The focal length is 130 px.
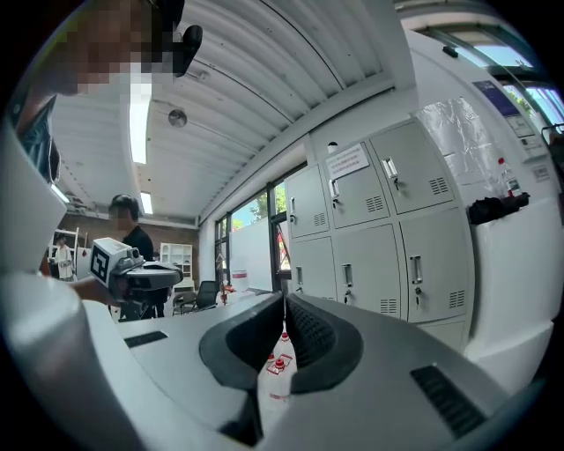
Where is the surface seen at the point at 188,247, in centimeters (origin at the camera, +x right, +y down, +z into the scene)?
(-349.4, 76.5, 424.7)

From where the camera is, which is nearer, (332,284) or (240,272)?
(332,284)

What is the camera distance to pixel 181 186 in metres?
2.604

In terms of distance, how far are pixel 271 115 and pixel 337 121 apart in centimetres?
84.0

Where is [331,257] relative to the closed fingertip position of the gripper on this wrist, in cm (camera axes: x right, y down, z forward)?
(26.5, 11.5, 57.0)

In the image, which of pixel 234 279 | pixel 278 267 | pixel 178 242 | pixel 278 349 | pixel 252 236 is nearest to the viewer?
pixel 278 349

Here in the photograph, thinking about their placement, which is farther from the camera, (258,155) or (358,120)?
(258,155)

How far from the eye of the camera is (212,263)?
3921mm

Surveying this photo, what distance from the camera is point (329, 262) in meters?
0.684

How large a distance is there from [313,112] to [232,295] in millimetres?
2675

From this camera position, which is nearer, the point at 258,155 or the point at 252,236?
the point at 258,155

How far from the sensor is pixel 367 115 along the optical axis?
0.996m

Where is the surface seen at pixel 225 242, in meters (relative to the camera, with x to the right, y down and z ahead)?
(-1.696, 0.479, 3.675)

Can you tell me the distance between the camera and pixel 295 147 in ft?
5.366

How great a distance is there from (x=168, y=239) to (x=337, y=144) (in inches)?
216.71

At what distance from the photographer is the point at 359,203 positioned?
23.98 inches

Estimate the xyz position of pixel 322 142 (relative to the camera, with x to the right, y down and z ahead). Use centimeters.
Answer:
(45.3, -98.6, 137.6)

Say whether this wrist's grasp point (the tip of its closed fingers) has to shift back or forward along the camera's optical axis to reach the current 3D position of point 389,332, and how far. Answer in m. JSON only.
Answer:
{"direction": "back", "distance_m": 0.062}

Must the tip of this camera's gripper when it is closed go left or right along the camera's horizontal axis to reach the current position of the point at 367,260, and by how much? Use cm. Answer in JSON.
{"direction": "right", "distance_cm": 39.6}

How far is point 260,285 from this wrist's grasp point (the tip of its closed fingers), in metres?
2.473

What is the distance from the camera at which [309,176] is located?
842mm

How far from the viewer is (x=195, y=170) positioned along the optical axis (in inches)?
87.19

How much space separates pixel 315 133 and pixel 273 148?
0.650m

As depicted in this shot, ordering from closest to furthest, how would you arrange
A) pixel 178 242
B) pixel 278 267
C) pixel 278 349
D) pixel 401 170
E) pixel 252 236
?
pixel 401 170
pixel 278 349
pixel 278 267
pixel 252 236
pixel 178 242

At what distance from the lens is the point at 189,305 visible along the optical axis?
2.028 metres

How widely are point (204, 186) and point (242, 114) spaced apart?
2019 millimetres

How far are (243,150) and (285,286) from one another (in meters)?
2.336
